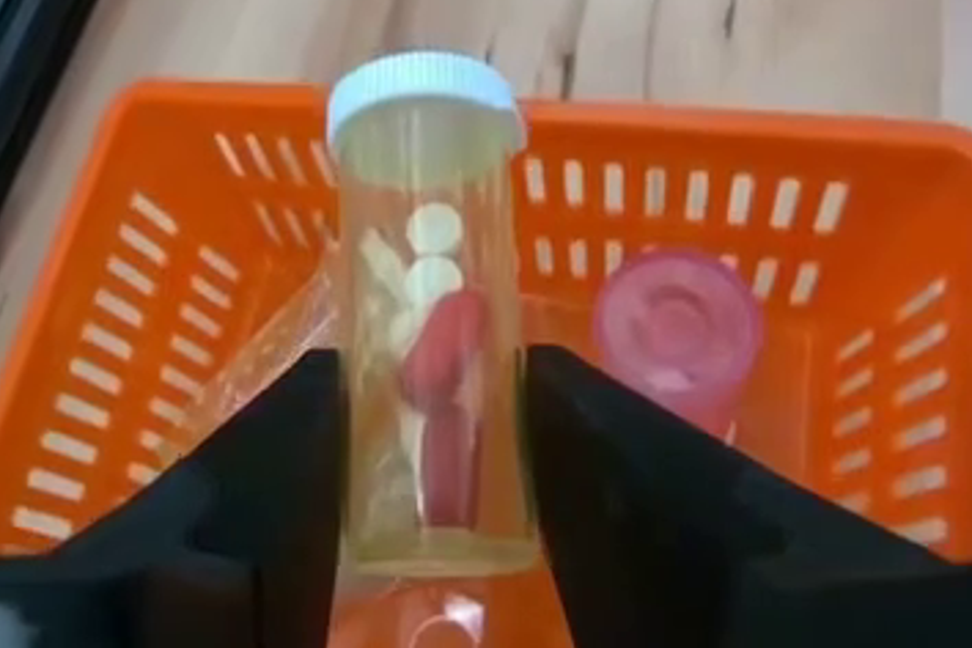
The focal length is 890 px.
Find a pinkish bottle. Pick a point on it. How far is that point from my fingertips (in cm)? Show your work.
Where the fingertips would meet: at (446, 390), depth ≈ 11.0 cm
Pinkish bottle: at (682, 319), depth ≈ 12.1 cm
Forward = object depth − fingertip depth = 12.1 − 11.0 = 1.1 cm
Right of the fingertips ≈ 3.3 cm
Down from the fingertips ≈ -0.7 cm
Distance = √(forward² + right² + down²) = √(1.1² + 3.3² + (-0.7)²) = 3.5 cm
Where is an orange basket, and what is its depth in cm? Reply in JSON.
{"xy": [852, 168], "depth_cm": 13.5}
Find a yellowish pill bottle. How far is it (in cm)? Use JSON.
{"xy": [429, 281], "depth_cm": 9.8}
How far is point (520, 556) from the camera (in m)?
0.096
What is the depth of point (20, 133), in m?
0.249
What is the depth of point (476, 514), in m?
0.093
